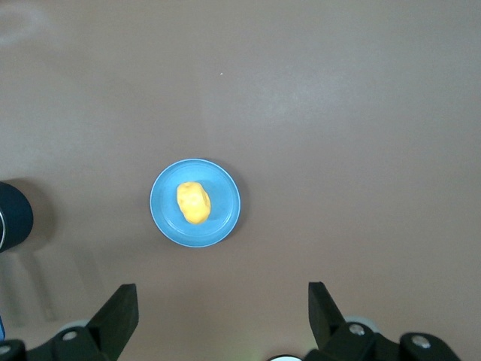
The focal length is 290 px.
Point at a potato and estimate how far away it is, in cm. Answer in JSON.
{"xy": [194, 202], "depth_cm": 58.8}
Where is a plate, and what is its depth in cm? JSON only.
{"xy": [225, 213], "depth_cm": 64.1}
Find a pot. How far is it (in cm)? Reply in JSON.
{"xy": [13, 218], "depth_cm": 60.7}
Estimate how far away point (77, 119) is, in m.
0.63
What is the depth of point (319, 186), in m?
0.64
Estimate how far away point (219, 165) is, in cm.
63.9
